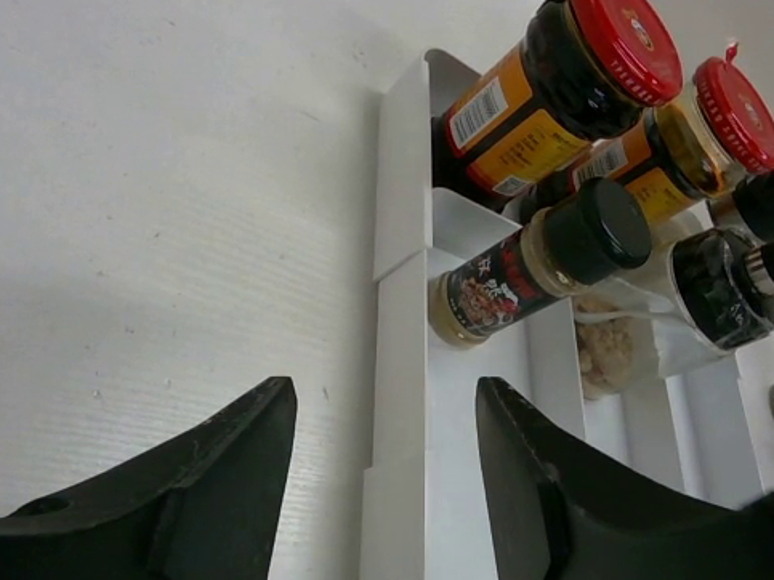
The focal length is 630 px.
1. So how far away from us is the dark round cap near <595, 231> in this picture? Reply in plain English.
Around 23.6 cm.
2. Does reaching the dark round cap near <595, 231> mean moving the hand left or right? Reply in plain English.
Right, that's it.
